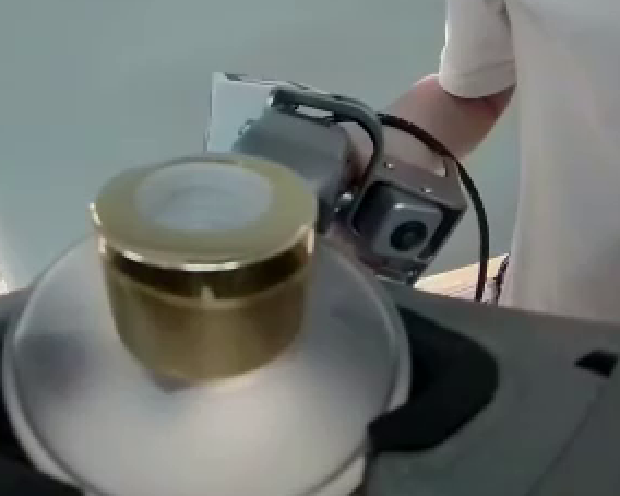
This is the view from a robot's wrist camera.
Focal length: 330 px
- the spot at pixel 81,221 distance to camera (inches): 27.7
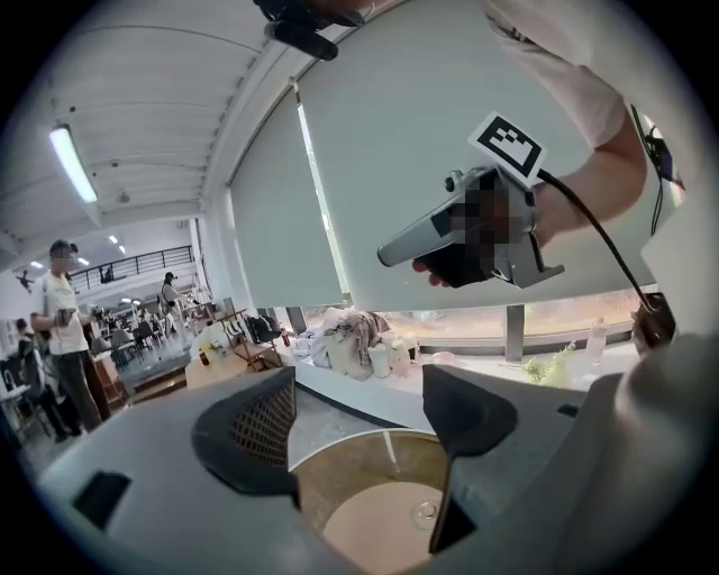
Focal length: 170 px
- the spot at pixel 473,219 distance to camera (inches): 4.4
